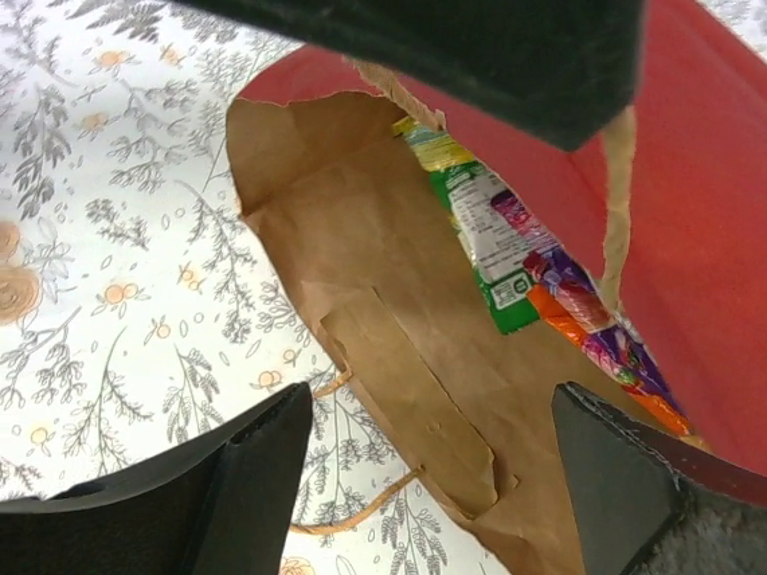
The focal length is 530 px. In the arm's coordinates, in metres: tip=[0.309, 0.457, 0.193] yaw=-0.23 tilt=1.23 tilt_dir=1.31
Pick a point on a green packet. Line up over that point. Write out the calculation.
Green packet: pixel (490, 257)
Going straight down, the gripper lands at: (408, 462)
Error right in the image ≈ 0.048 m
Error up in the image ≈ 0.124 m
Image right, in the arm's axes = (cos(yaw), sin(yaw)) = (cos(-0.23), sin(-0.23)) = (0.974, -0.228)
Image up, in the arm's axes = (-sin(yaw), cos(yaw)) = (0.228, 0.974)
Move = error right × image right + error up × image up = 0.048 × (0.974, -0.228) + 0.124 × (0.228, 0.974) = (0.075, 0.110) m
Goal = tip + move = (0.309, 0.457) + (0.075, 0.110) = (0.384, 0.567) m
Length of the move = √(0.075² + 0.110²) = 0.133 m
Lined up already (within 0.02 m)? 0.133 ≥ 0.02, so no
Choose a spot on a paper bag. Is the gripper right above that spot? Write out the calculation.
Paper bag: pixel (364, 269)
Going straight down, the gripper lands at: (408, 462)
Error right in the image ≈ -0.032 m
Error up in the image ≈ 0.120 m
Image right, in the arm's axes = (cos(yaw), sin(yaw)) = (cos(-0.23), sin(-0.23)) = (0.974, -0.228)
Image up, in the arm's axes = (-sin(yaw), cos(yaw)) = (0.228, 0.974)
Move = error right × image right + error up × image up = -0.032 × (0.974, -0.228) + 0.120 × (0.228, 0.974) = (-0.004, 0.124) m
Goal = tip + move = (0.309, 0.457) + (-0.004, 0.124) = (0.305, 0.581) m
Length of the move = √((-0.004)² + 0.124²) = 0.124 m
Lined up (within 0.02 m)? 0.124 ≥ 0.02, so no
